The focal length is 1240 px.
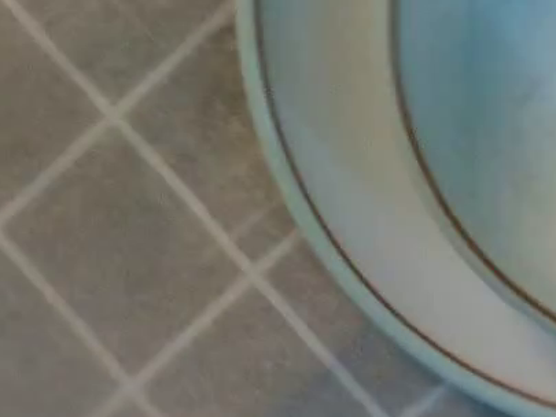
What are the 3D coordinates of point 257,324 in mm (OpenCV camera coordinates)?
(-5, 26, 284)

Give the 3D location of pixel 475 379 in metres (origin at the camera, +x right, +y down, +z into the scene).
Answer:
(0.042, 0.036, 0.264)

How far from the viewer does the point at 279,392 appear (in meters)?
0.284

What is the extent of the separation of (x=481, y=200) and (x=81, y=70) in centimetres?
9.8

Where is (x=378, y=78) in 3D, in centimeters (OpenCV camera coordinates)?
(2.2, -2.8, 27.1)

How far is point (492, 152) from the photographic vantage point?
25.6cm

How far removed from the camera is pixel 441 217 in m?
0.238

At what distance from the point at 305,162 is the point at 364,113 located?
1.7 cm

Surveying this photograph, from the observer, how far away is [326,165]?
268 millimetres

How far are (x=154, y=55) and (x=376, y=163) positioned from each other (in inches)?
2.24

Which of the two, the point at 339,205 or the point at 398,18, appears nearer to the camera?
the point at 398,18

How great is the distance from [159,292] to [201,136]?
37 millimetres

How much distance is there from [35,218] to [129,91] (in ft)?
0.120

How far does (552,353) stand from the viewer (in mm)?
265

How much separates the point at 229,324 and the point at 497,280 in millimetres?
74

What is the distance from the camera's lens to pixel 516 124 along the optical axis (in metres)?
0.261

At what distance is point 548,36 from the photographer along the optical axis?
0.260 metres

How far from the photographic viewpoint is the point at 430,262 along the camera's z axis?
0.269m

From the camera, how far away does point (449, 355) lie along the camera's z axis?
26.5 cm
